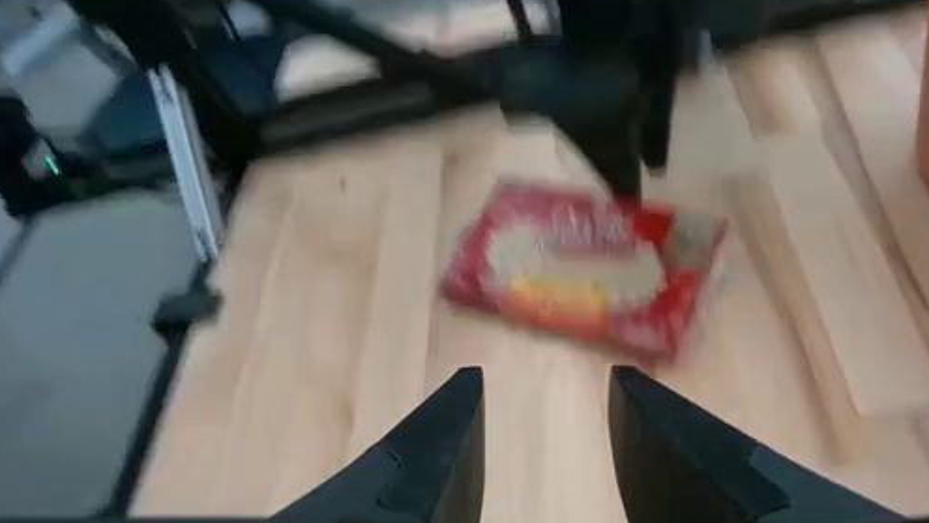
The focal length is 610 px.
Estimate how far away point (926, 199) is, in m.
0.35
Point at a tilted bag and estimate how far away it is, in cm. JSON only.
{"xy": [579, 267], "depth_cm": 37.6}
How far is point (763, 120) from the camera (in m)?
0.42
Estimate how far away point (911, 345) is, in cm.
30.6
